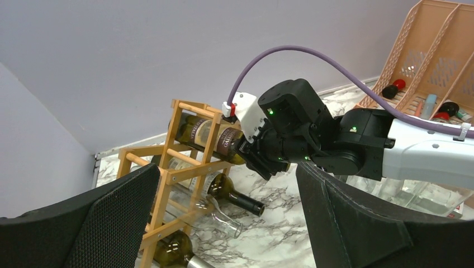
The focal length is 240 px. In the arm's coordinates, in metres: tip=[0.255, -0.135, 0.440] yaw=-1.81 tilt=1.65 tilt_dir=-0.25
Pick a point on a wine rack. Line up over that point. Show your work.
Wine rack: at (168, 162)
Spot straight below the gripper: below the picture
Error right in the picture ≈ -0.177 m
Error up in the picture ≈ 0.244 m
Picture right, in the arm's axes = (cos(yaw), sin(yaw)) = (cos(-1.81), sin(-1.81)) = (-0.237, -0.972)
Picture up, in the arm's axes = (-sin(yaw), cos(yaw)) = (0.972, -0.237)
Move = error right * picture right + error up * picture up = -0.177 * (-0.237, -0.972) + 0.244 * (0.972, -0.237) = (0.279, 0.114) m
Target = tip + move = (0.255, -0.135) + (0.279, 0.114) = (0.534, -0.021) m
Distance to move = sqrt(0.279^2 + 0.114^2) = 0.301 m
Lined up before moving (within 0.02 m)? 0.301 >= 0.02, so no
